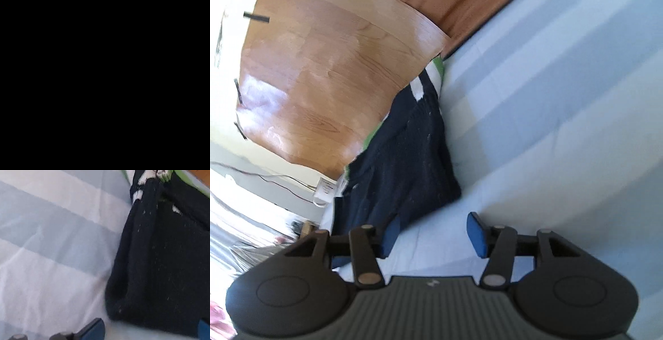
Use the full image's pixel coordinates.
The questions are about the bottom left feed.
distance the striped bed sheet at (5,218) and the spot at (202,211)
28.2 cm
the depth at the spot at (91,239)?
19.5 cm
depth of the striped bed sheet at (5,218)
16.1 cm
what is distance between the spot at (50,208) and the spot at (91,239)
4.7 cm
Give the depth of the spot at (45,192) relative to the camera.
19.7 cm
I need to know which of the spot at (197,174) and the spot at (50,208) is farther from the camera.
The spot at (197,174)
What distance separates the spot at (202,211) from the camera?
31.5 cm
